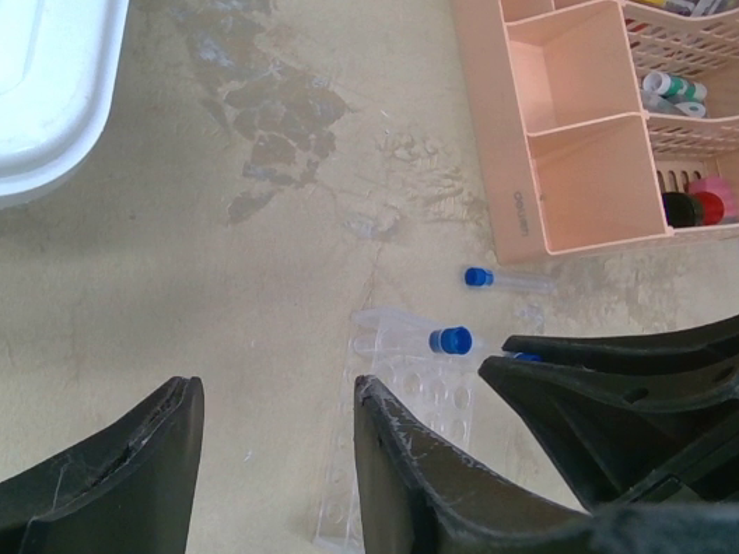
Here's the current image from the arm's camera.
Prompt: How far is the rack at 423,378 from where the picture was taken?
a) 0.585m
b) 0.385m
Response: b)

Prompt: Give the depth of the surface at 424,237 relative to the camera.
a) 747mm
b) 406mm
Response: b)

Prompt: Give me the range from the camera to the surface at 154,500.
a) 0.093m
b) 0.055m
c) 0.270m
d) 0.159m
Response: a)

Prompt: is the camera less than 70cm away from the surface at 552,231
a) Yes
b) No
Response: a)

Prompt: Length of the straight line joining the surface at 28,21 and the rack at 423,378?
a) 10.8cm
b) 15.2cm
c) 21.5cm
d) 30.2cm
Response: d)

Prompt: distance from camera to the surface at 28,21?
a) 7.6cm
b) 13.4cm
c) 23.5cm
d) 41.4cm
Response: b)

